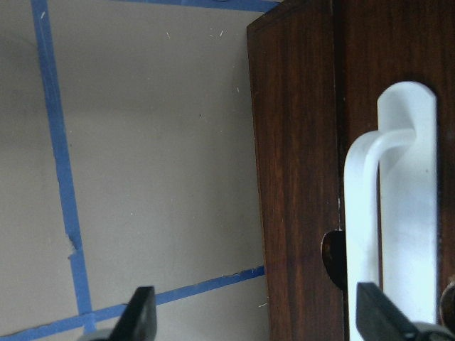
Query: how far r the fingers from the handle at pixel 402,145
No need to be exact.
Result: 10 cm
